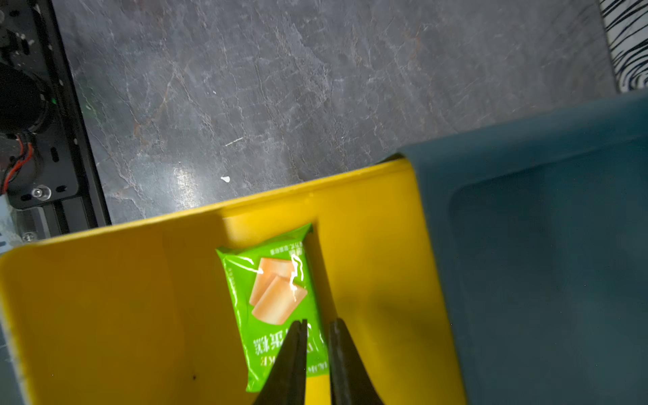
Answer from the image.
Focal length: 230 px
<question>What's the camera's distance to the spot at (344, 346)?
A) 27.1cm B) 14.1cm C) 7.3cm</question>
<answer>C</answer>
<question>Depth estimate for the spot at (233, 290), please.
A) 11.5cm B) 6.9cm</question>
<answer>A</answer>
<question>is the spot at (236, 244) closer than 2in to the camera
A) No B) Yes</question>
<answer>A</answer>
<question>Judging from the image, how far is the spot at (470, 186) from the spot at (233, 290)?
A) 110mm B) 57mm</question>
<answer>A</answer>
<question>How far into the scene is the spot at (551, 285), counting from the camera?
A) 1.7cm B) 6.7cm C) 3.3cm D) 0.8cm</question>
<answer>B</answer>
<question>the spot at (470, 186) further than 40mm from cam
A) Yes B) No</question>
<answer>A</answer>
